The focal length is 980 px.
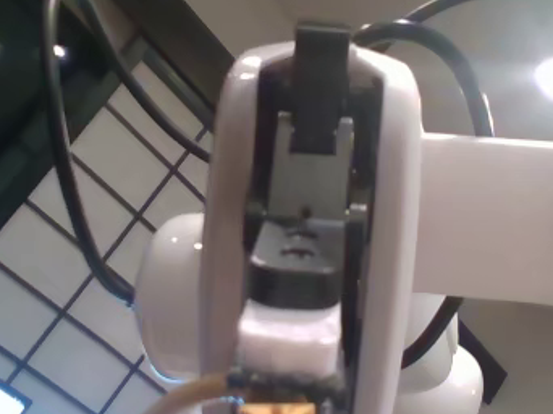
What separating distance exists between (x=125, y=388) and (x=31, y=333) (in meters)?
0.326

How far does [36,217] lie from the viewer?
259.7 cm

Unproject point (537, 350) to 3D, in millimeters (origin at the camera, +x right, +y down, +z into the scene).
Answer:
(885, 485, 3324)

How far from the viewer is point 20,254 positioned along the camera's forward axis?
8.434 feet

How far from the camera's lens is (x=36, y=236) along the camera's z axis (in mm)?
2598

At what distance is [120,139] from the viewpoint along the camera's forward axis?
2.782 meters

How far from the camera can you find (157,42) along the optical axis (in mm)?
2791

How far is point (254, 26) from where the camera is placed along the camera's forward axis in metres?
2.826

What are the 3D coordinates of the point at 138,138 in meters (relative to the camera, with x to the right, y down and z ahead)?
(-0.391, -0.194, 2.806)

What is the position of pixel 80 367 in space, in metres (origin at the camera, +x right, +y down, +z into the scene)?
(-0.524, 0.429, 2.645)

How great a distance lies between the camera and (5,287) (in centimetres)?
253.7

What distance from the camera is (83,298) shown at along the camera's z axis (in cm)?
266.5

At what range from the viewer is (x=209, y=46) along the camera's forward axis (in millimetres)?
2828
